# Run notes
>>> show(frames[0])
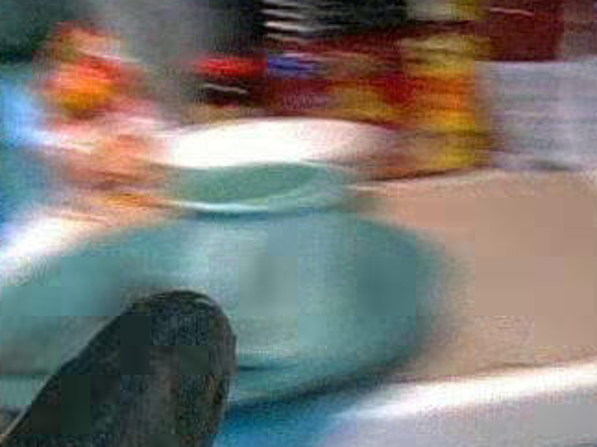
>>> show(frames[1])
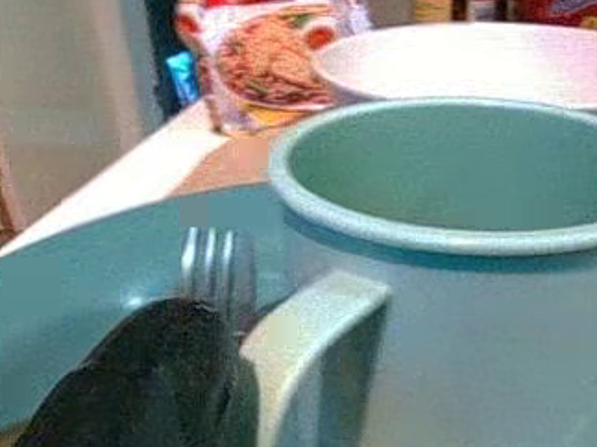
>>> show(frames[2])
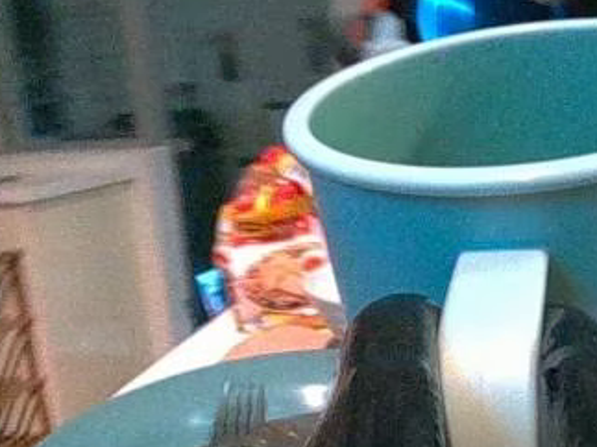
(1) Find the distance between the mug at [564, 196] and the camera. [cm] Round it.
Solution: 9
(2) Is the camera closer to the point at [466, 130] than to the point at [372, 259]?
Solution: No.
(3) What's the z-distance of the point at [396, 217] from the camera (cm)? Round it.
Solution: 11
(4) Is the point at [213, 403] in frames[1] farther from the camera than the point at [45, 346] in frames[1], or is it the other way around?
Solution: point at [45, 346] in frames[1]
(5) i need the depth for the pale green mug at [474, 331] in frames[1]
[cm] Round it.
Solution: 12
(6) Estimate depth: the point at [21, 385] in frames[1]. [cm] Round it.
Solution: 21
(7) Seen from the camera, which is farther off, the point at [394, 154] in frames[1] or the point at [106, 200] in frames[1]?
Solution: point at [106, 200] in frames[1]
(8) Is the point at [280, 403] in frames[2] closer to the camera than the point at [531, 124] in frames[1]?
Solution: No.
